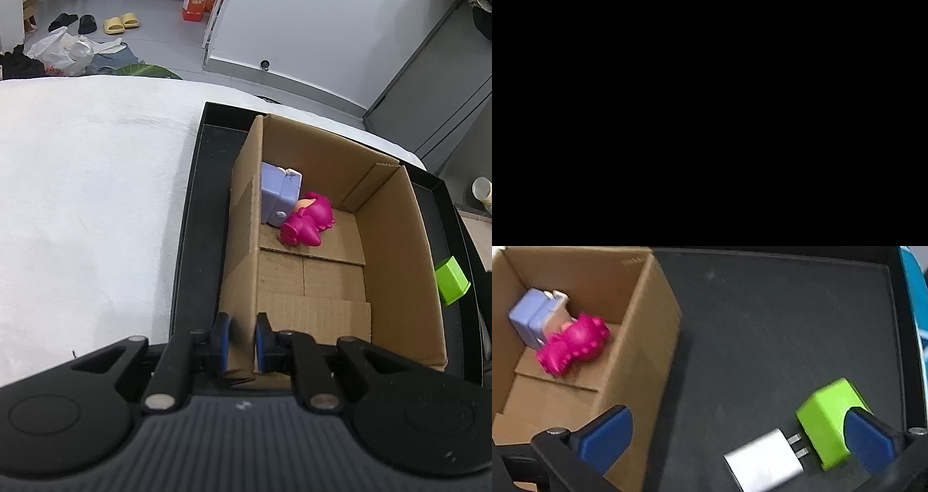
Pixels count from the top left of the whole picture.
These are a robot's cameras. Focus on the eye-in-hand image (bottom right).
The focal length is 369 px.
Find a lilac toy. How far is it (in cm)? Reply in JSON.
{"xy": [532, 320], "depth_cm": 28.6}
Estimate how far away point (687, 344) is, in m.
0.334
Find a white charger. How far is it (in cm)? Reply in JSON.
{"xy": [765, 462], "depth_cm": 25.8}
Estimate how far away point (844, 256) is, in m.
0.377
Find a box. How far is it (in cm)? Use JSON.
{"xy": [647, 352], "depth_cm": 25.0}
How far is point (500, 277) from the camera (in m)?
0.279
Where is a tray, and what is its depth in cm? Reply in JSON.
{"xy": [776, 312], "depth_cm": 35.1}
